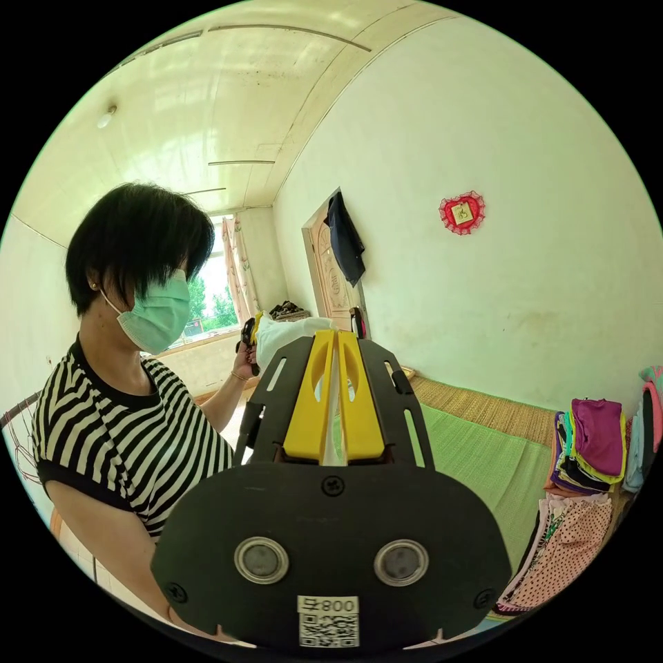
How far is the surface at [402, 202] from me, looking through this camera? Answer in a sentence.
In this image, the depth of the surface at [402, 202] is roughly 109.8 cm.
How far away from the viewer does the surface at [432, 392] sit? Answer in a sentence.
The estimated depth of the surface at [432, 392] from the camera is 117.5 cm.
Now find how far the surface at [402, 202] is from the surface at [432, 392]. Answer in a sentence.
A straight line from the surface at [432, 392] to the surface at [402, 202] would be 131.2 cm long.
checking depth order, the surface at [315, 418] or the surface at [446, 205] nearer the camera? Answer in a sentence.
Weighing the surface at [315, 418] against the surface at [446, 205] for camera distance, the nearer is the surface at [315, 418].
